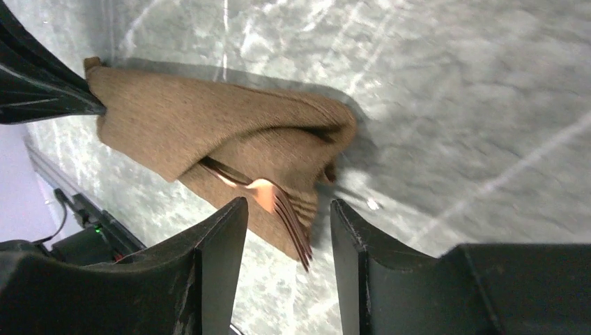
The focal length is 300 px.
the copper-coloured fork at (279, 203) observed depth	17 cm
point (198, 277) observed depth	8 cm
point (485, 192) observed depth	13 cm
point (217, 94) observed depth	17 cm
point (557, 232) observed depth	12 cm
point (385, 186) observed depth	16 cm
